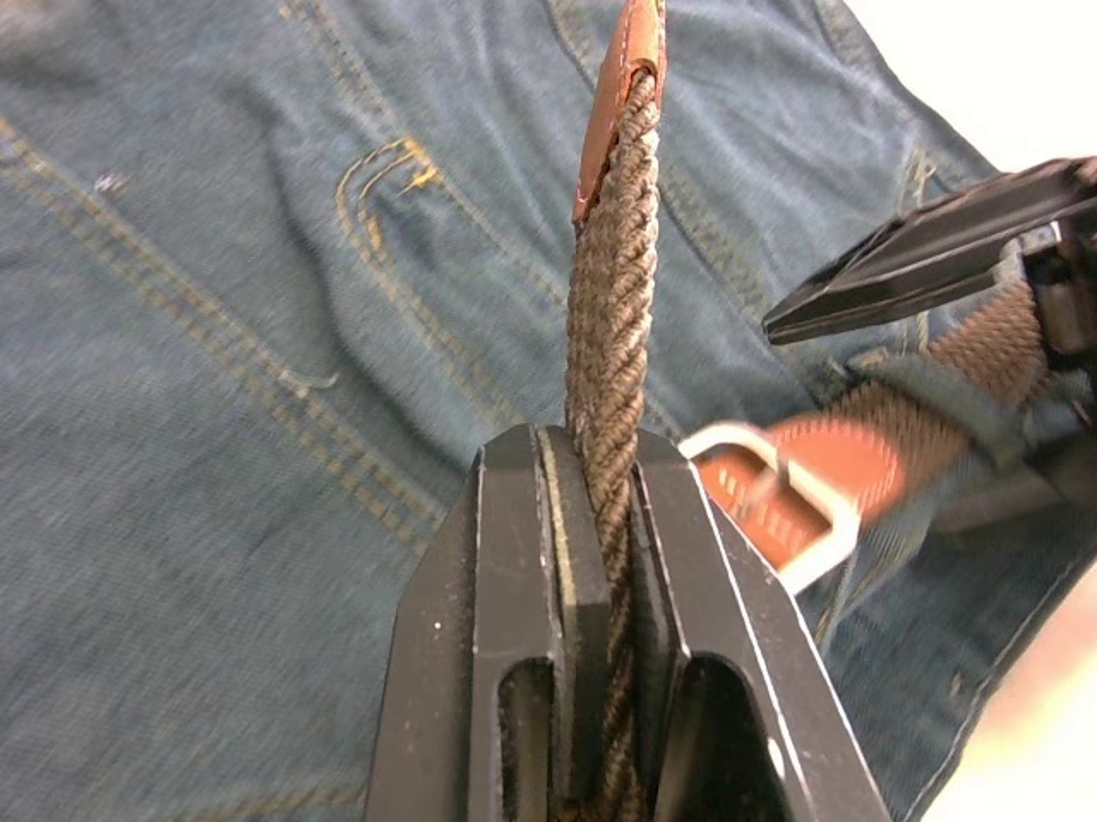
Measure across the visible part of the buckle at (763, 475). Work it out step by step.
Actual span ≈ 4.4 cm
Edges: (720, 423), (837, 562)
Apparent span = sqrt((837 - 720)^2 + (562 - 423)^2) = 182 px
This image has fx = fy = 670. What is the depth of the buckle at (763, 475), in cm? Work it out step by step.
Distance = focal length * actual span / apparent span = 670 * 4.4 / 182 = 16.2 cm
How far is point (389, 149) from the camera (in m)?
0.197
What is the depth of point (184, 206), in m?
0.174
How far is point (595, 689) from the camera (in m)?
0.061
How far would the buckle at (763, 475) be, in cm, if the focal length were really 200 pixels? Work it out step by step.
Distance = focal length * actual span / apparent span = 200 * 4.4 / 182 = 4.8 cm
